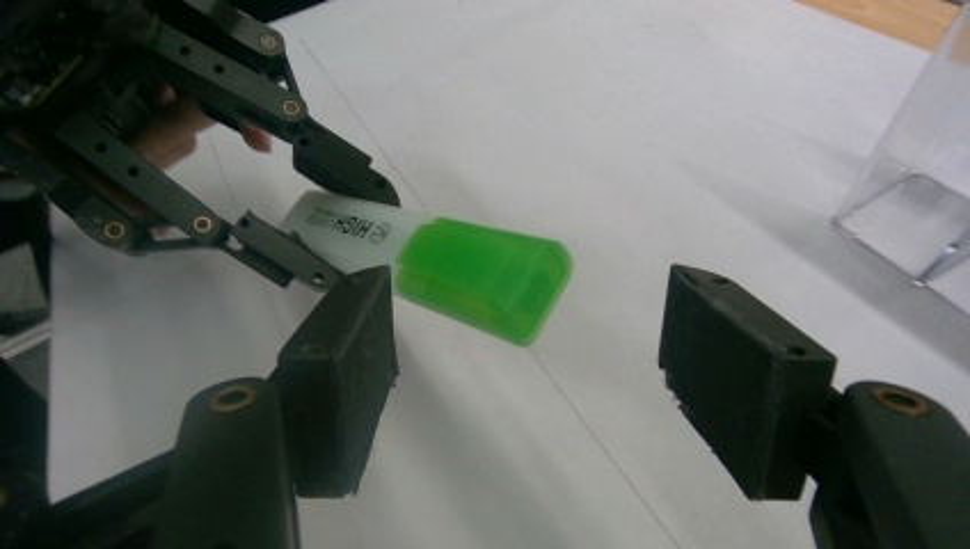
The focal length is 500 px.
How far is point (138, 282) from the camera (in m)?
0.268
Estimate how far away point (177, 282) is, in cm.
26.4
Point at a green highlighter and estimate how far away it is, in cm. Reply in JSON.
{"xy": [483, 273], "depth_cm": 11.6}
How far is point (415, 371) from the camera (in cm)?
21.3
